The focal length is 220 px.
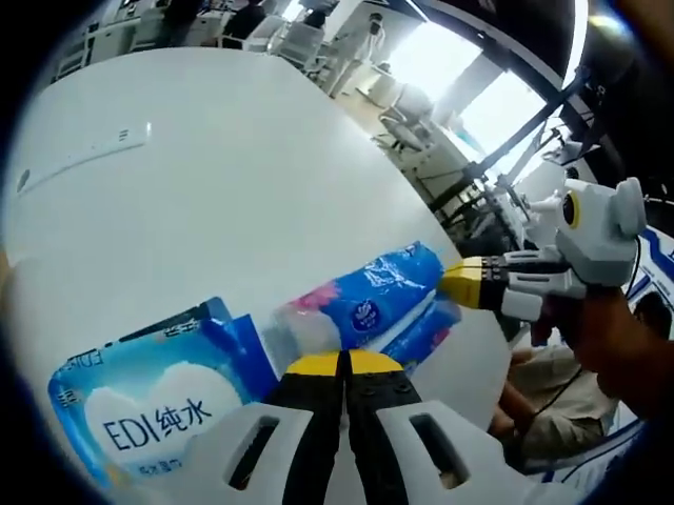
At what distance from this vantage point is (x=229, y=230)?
0.178 m

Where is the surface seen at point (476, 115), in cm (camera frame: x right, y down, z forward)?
(238.6, -246.3, 296.0)

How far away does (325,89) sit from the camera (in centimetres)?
267.9

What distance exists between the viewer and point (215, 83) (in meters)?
0.287

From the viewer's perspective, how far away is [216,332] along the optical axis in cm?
10.0

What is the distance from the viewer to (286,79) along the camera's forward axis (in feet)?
1.480

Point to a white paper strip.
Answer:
[84,158]

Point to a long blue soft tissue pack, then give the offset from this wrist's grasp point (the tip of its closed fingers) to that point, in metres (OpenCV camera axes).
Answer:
(379, 295), offset (0.022, -0.025, 0.001)

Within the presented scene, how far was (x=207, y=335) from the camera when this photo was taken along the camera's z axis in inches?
3.82

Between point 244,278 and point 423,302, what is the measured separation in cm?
13.9

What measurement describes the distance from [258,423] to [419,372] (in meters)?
0.204

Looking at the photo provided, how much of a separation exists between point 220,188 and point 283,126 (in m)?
0.181

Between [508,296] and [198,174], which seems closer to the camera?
[508,296]

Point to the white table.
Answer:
[232, 210]

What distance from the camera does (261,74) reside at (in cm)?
40.5

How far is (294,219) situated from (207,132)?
17.7cm

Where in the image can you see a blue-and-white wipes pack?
(147,406)

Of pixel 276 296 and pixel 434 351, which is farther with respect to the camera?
pixel 434 351

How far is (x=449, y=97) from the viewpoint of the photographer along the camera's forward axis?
307.0cm

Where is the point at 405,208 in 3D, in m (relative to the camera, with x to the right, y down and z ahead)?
(0.103, -0.071, 0.363)

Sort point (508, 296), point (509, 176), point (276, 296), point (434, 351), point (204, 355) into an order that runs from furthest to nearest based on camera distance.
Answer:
point (509, 176)
point (434, 351)
point (276, 296)
point (508, 296)
point (204, 355)
